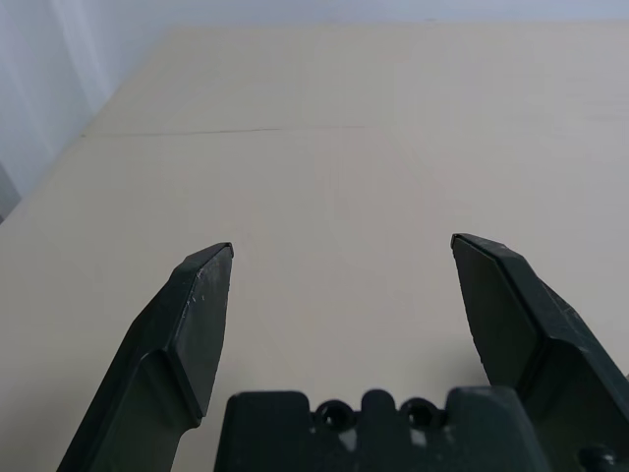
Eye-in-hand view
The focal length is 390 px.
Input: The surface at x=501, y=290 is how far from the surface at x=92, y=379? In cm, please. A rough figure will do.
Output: roughly 23 cm
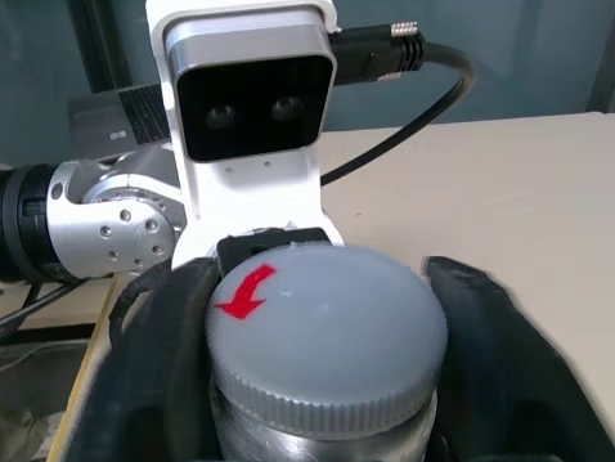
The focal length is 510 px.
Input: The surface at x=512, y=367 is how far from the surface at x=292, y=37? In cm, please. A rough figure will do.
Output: roughly 10 cm
